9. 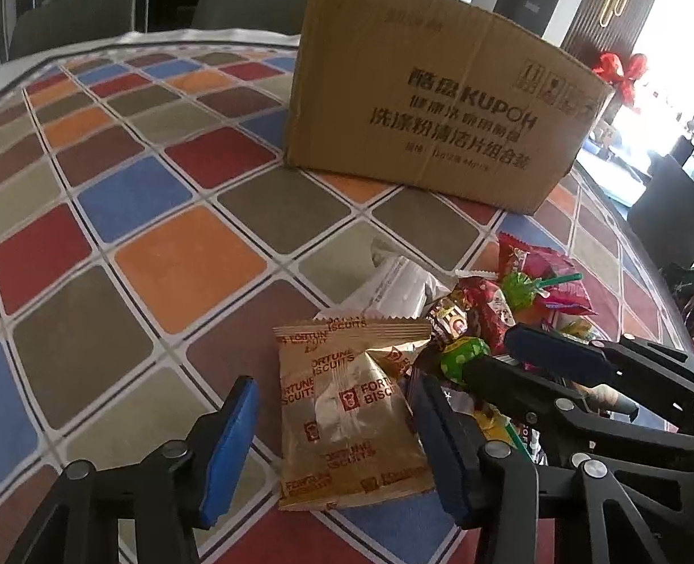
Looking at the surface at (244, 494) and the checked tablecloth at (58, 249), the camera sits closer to the surface at (244, 494).
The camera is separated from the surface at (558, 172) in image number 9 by 24.4 centimetres.
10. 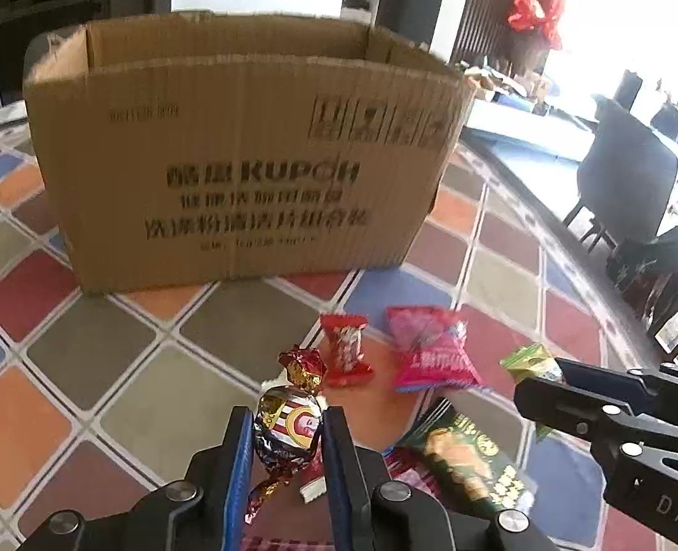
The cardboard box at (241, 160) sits 18.5 centimetres from the camera.
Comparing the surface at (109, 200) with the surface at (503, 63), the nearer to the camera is the surface at (109, 200).
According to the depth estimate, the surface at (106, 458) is 15.4 centimetres from the camera.
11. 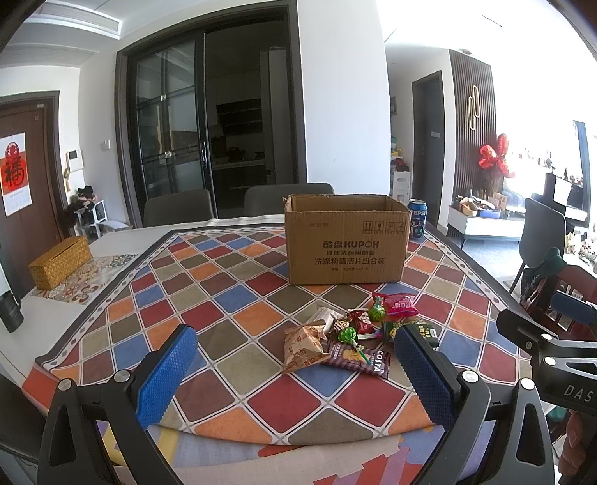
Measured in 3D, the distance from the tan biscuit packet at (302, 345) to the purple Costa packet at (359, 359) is 7.9 centimetres.
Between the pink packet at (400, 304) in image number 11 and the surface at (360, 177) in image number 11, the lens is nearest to the pink packet at (400, 304) in image number 11.
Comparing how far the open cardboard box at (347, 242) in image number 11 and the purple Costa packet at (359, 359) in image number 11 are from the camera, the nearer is the purple Costa packet.
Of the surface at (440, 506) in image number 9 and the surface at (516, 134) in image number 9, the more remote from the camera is the surface at (516, 134) in image number 9.
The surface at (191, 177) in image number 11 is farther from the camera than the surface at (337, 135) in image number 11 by 24.6 centimetres.
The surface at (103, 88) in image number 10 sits 13.1 centimetres from the camera.
